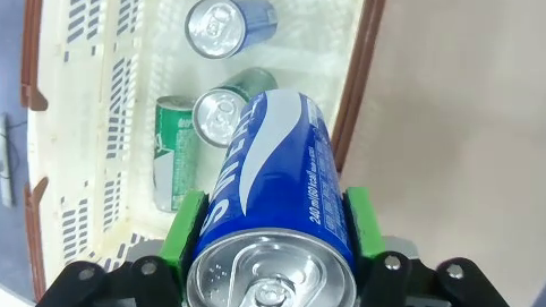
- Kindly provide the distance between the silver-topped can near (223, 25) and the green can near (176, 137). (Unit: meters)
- 0.169 meters
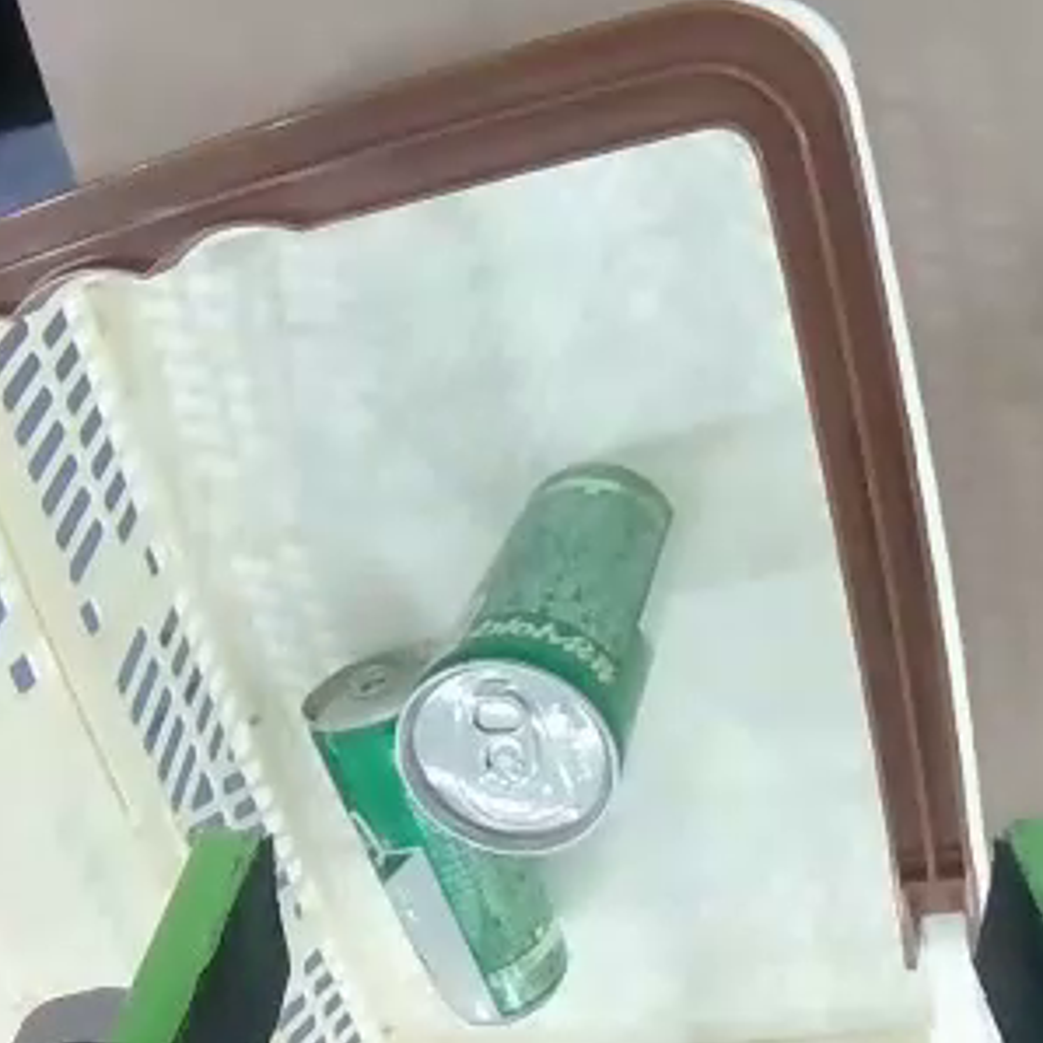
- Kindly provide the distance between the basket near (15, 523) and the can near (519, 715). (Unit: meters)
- 0.164 meters
